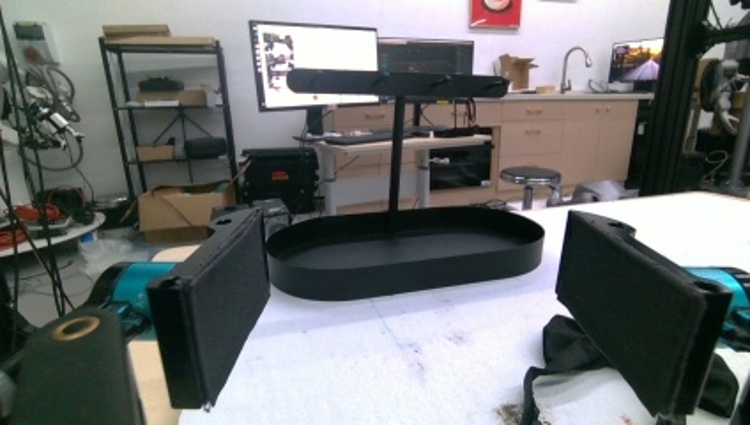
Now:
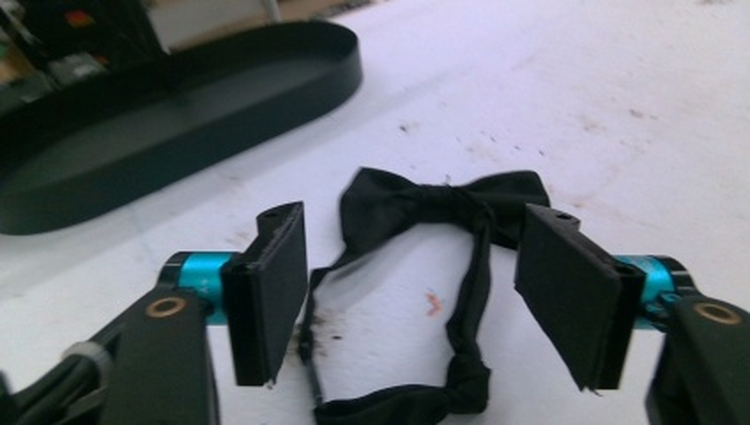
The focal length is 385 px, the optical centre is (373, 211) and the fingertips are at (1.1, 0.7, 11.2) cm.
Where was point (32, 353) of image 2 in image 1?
[317, 367]
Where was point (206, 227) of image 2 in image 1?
[430, 326]
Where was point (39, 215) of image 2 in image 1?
[310, 286]
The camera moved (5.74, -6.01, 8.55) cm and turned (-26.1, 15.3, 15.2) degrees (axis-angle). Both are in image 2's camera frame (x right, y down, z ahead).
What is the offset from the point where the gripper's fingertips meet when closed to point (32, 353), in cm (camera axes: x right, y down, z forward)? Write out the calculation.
Match in image 1: (317, 367)
Lens distortion: small
Corrected for the turn = (317, 367) rotated by (26.1, -15.3, -15.2) degrees = (235, 211)
Parallax in x = 235 - 32 = 203 px
Pixels from centre = 235 - 373 = -138 px
Depth = (focal length × move right - pixels from centre × move ahead) / parallax = (385 × 5.74 - (-138) × 8.55) / 203 = (2209.9 - (-1179.9)) / 203 = 3389.8 / 203 = 16.7 cm
Right of the camera ≈ -15.0 cm
Down from the camera ≈ 6.2 cm
Offset = (right, down, depth) - fingertips = (-15.0, 6.2, 16.7) - (1.1, 0.7, 11.2) = (-16.1, 5.5, 5.5) cm
Between the fingers? no
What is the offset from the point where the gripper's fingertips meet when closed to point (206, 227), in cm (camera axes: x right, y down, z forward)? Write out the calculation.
Match in image 1: (430, 326)
Lens distortion: small
Corrected for the turn = (430, 326) rotated by (26.1, -15.3, -15.2) degrees = (330, 143)
Parallax in x = 330 - 206 = 124 px
Pixels from centre = 330 - 373 = -43 px
Depth = (focal length × move right - pixels from centre × move ahead) / parallax = (385 × 5.74 - (-43) × 8.55) / 124 = (2209.9 - (-367.65)) / 124 = 2577.55 / 124 = 20.8 cm
Right of the camera = (x - centre x) × depth / focal length = (206 - 373) × 20.8 / 385 = -9.0 cm
Down from the camera = (y - centre y) × depth / focal length = (227 - 211) × 20.8 / 385 = 0.9 cm
Offset = (right, down, depth) - fingertips = (-9.0, 0.9, 20.8) - (1.1, 0.7, 11.2) = (-10.1, 0.2, 9.6) cm
Between the fingers? no
